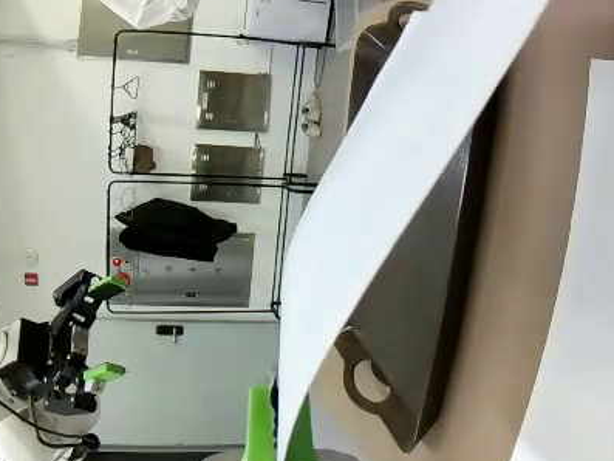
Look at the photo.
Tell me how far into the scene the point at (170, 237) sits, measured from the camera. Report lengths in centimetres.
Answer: 412.9 cm
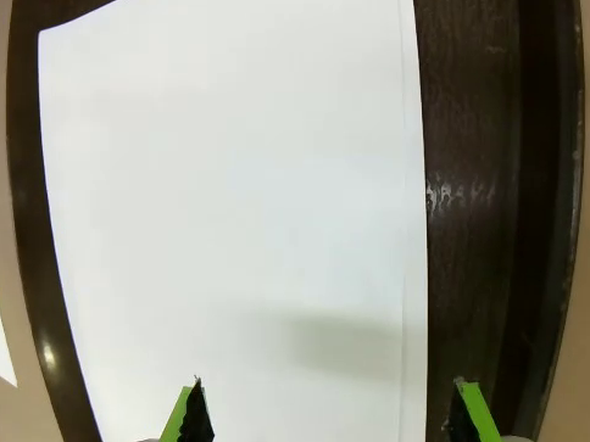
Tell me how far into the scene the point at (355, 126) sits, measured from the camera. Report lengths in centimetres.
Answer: 16.7 cm
